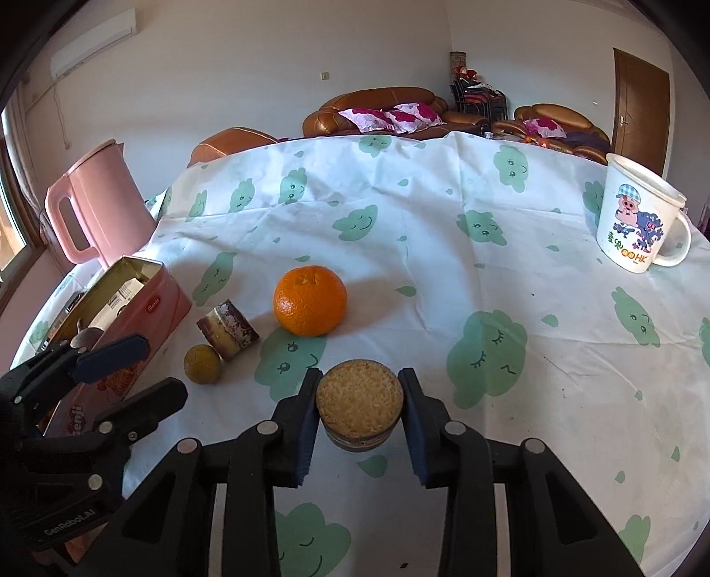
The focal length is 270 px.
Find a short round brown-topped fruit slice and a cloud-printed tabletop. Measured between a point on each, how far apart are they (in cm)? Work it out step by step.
Short round brown-topped fruit slice: pixel (359, 397), depth ≈ 9.8 cm
Cloud-printed tabletop: pixel (443, 248), depth ≈ 20.6 cm
Difference across the image ≈ 10.5 cm
Depth difference = 20.6 - 9.8 = 10.8 cm
Distance = √(difference across the image² + depth difference²) = √(10.5² + 10.8²) = 15.1 cm
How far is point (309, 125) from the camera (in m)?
2.179
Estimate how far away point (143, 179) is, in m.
1.538
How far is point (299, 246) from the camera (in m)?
0.249
